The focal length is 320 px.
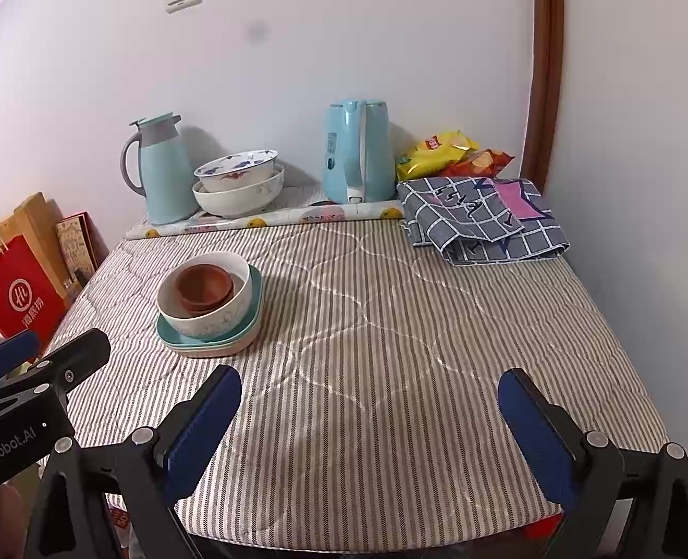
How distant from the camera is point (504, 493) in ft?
0.691

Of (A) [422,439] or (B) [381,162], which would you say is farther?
(B) [381,162]

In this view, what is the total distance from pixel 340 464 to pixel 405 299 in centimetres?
22.9

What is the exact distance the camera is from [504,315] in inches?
14.74

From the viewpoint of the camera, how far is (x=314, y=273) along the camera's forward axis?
468 mm

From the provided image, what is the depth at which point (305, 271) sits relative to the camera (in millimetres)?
473

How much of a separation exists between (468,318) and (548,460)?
0.330m

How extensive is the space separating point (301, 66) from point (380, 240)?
0.421 metres

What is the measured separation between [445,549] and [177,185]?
29.19 inches

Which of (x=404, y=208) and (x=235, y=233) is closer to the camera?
(x=404, y=208)

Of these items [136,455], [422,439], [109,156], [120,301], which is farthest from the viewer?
[109,156]

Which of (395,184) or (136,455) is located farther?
(395,184)

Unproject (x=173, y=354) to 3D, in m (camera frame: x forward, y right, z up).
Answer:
(0.362, -0.220, -0.095)

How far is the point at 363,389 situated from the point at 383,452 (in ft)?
0.234

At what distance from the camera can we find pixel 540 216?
18.67 inches

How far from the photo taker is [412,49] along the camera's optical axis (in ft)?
1.783

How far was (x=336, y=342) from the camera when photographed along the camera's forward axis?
364 mm

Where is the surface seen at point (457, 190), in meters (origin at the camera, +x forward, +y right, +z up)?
(0.513, 0.193, 0.153)

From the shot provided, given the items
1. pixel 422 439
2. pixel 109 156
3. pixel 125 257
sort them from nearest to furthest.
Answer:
pixel 422 439 → pixel 125 257 → pixel 109 156

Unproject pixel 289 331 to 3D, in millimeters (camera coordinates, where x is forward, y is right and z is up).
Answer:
(384, -67, -63)

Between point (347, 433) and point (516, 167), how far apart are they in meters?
0.743

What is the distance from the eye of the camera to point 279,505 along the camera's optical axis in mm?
224

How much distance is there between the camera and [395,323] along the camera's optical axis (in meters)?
0.382
